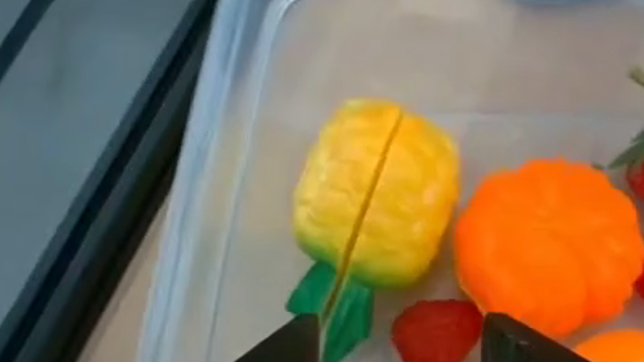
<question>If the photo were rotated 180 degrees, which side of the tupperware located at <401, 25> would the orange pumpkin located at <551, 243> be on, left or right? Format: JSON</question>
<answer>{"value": "left"}</answer>
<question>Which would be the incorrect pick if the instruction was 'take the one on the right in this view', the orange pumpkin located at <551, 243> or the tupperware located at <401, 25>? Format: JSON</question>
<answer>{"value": "the tupperware"}</answer>
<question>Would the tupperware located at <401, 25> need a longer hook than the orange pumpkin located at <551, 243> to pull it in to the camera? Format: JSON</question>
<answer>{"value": "yes"}</answer>
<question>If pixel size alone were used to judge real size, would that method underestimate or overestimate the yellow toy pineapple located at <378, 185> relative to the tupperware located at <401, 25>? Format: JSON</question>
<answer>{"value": "overestimate"}</answer>
